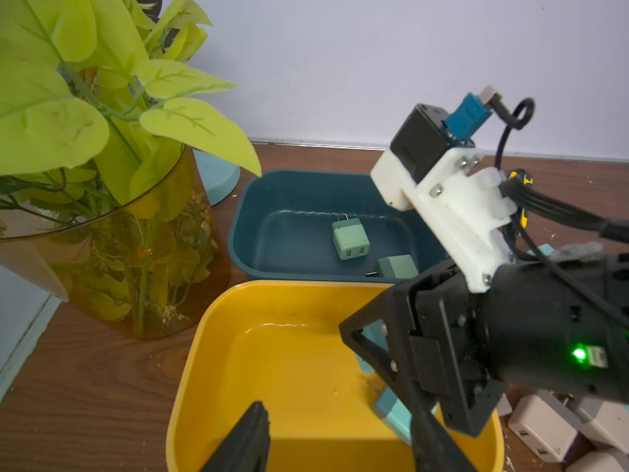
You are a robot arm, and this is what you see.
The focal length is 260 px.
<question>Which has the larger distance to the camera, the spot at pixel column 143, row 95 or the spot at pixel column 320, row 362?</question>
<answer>the spot at pixel column 320, row 362</answer>
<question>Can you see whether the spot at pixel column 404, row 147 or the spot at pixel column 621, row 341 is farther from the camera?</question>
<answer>the spot at pixel column 404, row 147</answer>
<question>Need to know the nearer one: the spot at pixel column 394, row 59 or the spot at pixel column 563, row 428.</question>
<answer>the spot at pixel column 563, row 428</answer>
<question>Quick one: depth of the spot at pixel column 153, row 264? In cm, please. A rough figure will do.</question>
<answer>roughly 24cm</answer>
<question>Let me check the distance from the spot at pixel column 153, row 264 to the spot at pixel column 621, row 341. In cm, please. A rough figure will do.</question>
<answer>roughly 29cm</answer>
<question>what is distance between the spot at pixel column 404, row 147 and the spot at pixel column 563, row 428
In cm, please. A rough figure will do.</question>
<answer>roughly 28cm</answer>
